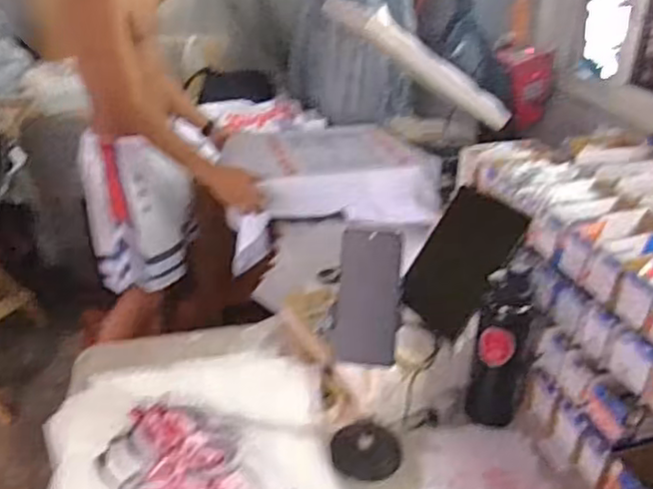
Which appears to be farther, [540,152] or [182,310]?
[182,310]

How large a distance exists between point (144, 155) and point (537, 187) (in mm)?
1098

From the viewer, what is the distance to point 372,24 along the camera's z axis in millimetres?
1734

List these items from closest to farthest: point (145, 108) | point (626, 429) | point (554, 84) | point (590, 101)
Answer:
1. point (626, 429)
2. point (145, 108)
3. point (590, 101)
4. point (554, 84)

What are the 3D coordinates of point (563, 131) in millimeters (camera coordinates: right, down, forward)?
(716, -342, 1982)

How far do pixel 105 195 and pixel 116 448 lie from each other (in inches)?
39.89

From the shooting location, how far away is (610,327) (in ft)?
3.104

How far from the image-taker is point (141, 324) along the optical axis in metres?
2.271

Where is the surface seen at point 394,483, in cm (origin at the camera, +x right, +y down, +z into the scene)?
(10.4, 36.4, 100.0)

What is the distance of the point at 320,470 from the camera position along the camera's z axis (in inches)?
38.61

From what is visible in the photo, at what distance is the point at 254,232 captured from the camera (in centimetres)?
181.8

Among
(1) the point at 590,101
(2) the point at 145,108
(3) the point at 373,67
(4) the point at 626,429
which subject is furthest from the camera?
(3) the point at 373,67

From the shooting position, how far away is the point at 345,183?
179.9 cm

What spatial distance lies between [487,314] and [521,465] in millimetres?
247

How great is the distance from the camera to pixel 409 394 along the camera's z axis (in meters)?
1.034

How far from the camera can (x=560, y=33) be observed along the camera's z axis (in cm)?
212.0

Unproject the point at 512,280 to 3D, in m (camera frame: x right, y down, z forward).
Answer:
(0.276, 0.054, 0.974)

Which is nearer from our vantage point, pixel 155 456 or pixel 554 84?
pixel 155 456

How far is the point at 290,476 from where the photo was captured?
0.971 m

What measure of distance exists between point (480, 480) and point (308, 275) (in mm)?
638

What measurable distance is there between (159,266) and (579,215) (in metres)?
1.318

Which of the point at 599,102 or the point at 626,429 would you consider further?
the point at 599,102

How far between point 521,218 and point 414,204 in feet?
2.463
